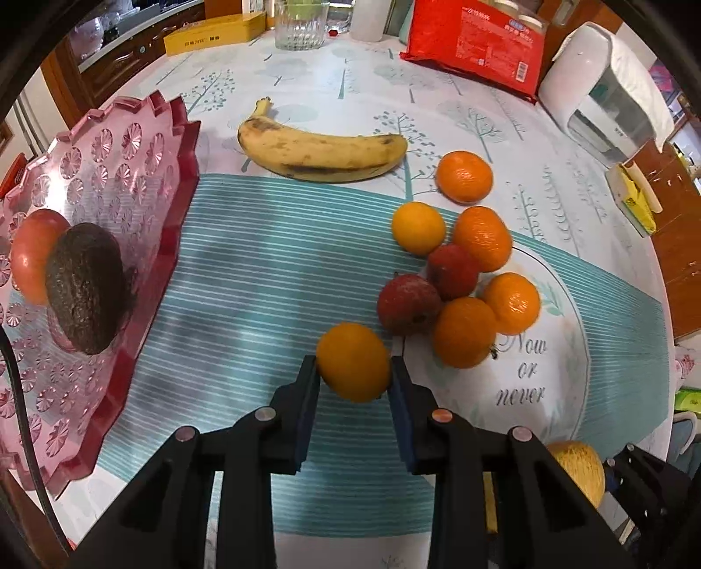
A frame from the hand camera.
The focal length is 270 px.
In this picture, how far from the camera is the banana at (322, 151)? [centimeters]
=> Somewhere near 15.8 cm.
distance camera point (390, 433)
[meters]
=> The camera is 0.136 m from point (390, 433).
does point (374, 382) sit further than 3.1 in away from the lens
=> Yes
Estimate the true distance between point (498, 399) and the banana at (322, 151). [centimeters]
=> Roughly 20.3 cm in a straight line.
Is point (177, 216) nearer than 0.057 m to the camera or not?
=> No
